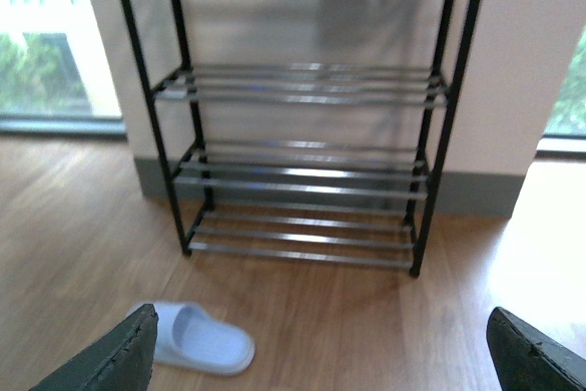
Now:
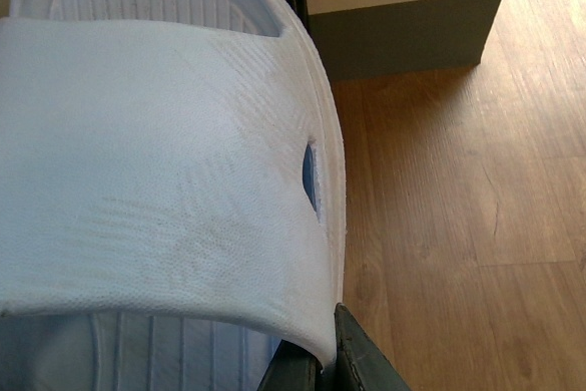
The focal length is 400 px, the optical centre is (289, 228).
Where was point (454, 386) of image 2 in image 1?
out of view
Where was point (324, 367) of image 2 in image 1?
on the gripper
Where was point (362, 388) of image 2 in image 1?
on the gripper
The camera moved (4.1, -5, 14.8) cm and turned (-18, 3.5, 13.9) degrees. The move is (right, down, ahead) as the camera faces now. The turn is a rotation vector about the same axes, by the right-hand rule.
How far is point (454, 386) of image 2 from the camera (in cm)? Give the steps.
Same point in image 1: out of view, so can't triangulate
Estimated depth ≈ 45.1 cm
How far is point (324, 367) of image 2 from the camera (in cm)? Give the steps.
Same point in image 1: it moves with the camera, so can't triangulate
Estimated depth ≈ 7.8 cm
